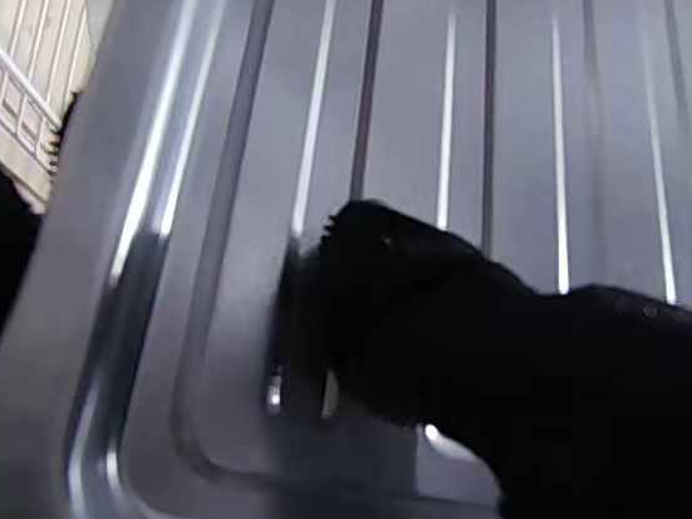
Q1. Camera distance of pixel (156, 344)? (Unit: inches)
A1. 4.1 in.

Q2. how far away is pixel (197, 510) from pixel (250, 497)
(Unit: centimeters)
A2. 0.8 cm.

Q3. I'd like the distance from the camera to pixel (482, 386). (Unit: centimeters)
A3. 7.5 cm.

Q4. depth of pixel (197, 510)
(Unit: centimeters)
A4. 9.6 cm.

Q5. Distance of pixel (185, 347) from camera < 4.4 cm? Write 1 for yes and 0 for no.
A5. 0

